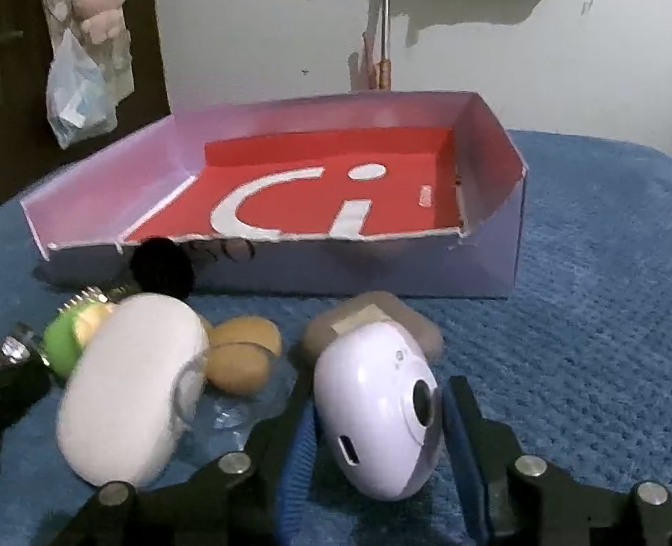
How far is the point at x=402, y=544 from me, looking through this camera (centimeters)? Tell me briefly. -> Somewhere near 10.5 cm.
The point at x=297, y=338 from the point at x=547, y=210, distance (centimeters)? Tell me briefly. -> approx 20.5 cm
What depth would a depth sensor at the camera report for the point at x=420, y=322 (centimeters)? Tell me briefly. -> Approximately 16.6 cm.
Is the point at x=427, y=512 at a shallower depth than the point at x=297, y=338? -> yes
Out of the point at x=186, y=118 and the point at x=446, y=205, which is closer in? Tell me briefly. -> Looks like the point at x=446, y=205.
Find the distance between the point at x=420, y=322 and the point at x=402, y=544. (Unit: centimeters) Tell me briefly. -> Somewhere around 8.8 cm.
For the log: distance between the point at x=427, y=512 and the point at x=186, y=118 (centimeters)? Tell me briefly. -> Just about 41.9 cm.
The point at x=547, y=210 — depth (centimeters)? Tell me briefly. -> About 27.5 cm from the camera.
